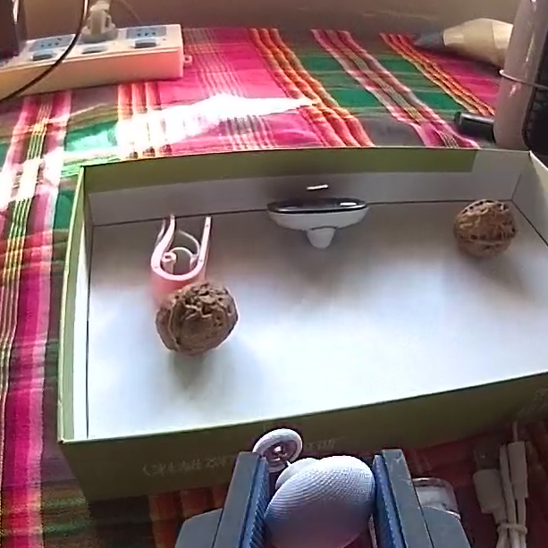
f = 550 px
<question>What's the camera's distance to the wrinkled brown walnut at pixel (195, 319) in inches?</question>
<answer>Approximately 7.4 inches.</answer>
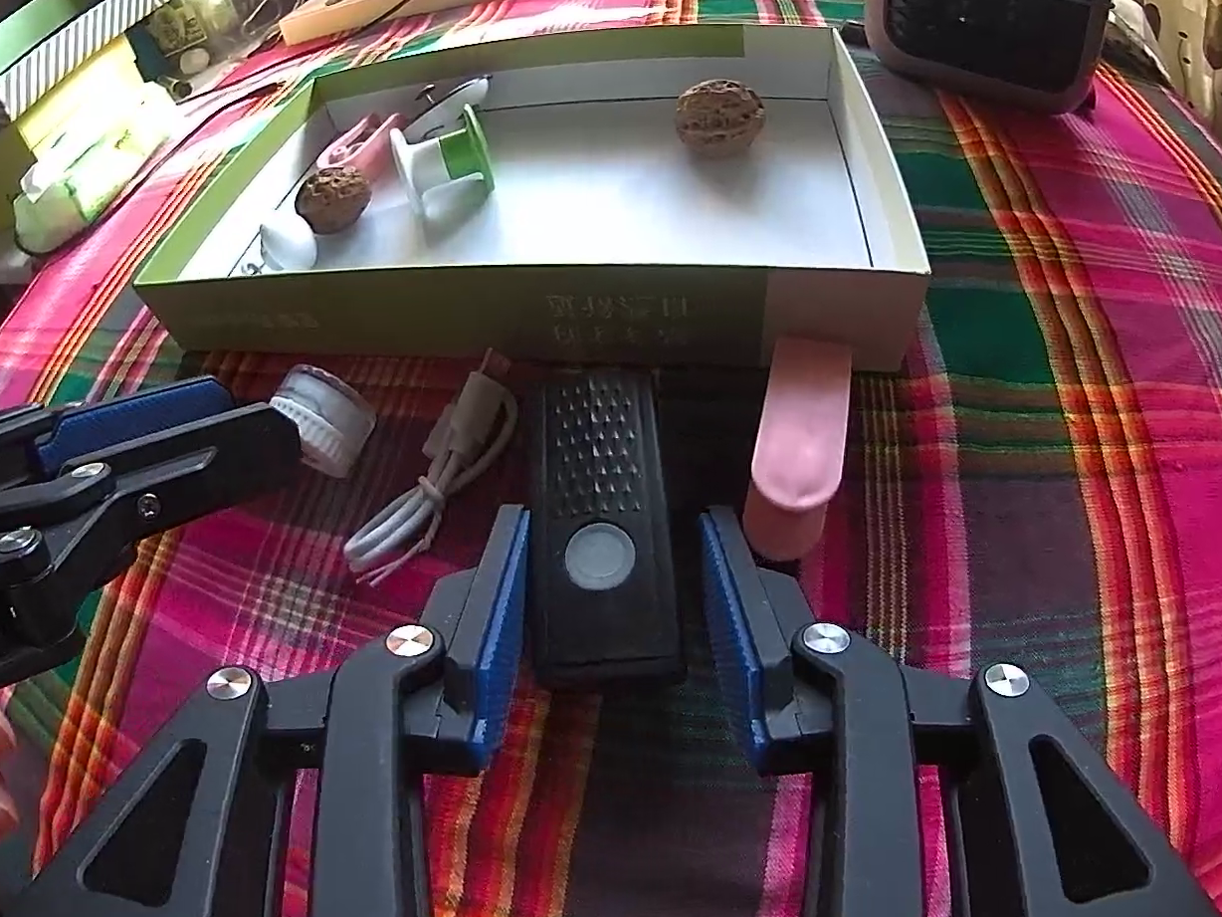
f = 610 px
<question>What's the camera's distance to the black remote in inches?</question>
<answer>Approximately 4.0 inches.</answer>
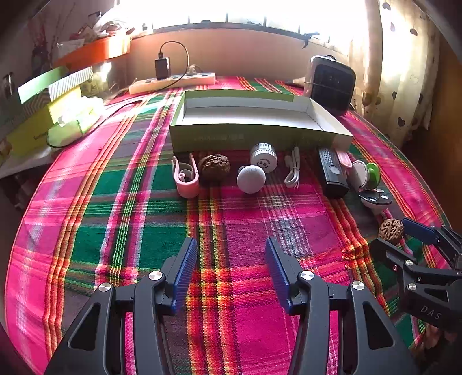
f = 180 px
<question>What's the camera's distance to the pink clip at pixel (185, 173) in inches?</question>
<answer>Approximately 6.1 inches.</answer>
